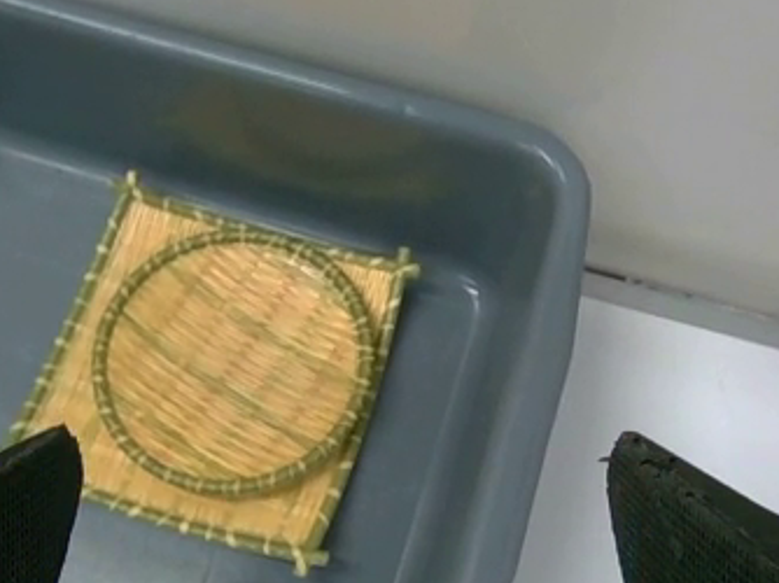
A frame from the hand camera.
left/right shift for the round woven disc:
3.4 inches left.
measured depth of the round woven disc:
22.9 inches.
